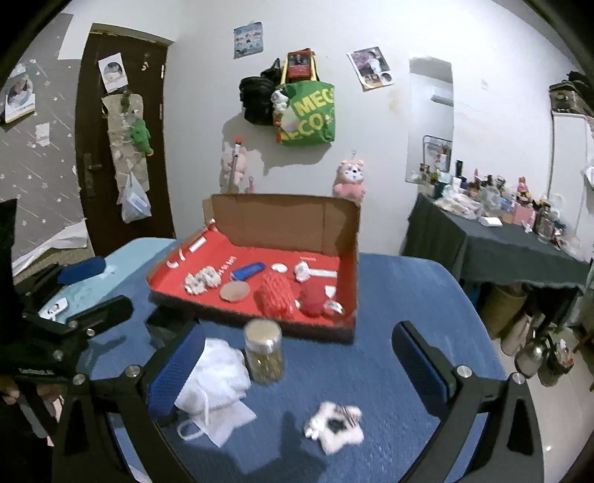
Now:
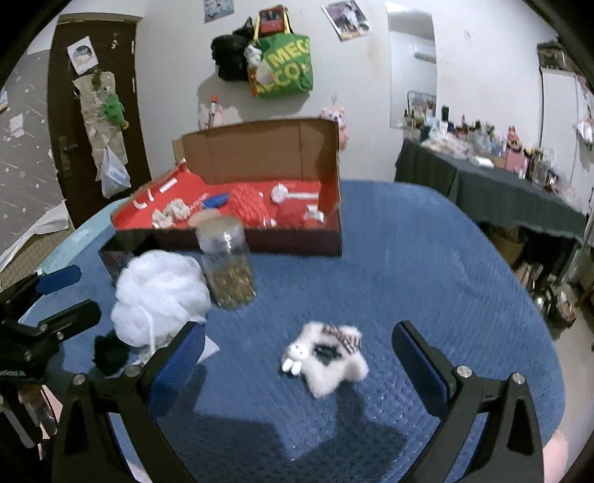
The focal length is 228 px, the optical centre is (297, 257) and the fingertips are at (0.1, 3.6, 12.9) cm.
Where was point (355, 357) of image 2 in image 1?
[355, 429]
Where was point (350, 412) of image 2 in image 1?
[349, 464]
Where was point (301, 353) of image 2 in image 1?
[319, 425]
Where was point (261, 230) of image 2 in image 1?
[290, 323]
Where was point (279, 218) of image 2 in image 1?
[303, 302]
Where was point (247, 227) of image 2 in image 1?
[280, 320]
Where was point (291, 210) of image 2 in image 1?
[315, 299]
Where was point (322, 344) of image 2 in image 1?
[333, 419]
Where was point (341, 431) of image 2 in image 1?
[341, 475]
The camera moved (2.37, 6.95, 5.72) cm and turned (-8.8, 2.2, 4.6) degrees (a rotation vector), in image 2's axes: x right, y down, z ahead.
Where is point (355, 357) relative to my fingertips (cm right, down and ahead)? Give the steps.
Same point in image 1: (355, 429)
Lens distortion: too large to triangulate
Estimated depth ≈ 14.5 cm
Right of the camera ≈ 4.0 cm
Down from the camera ≈ 7.0 cm
Offset = (right, down, depth) − fingertips = (4.0, 7.0, 14.5) − (0.1, 3.6, 12.9) = (3.9, 3.4, 1.6) cm
Would the fingertips close on that exact spot? no
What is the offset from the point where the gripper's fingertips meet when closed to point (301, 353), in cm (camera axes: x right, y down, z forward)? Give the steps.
Same point in image 1: (319, 425)
Lens distortion: too large to triangulate
Estimated depth ≈ 14.7 cm
Right of the camera ≈ 0.2 cm
Down from the camera ≈ 6.5 cm
Offset = (right, down, depth) − fingertips = (0.2, 6.5, 14.7) − (0.1, 3.6, 12.9) = (0.1, 2.9, 1.8) cm
Would the fingertips close on that exact spot? no
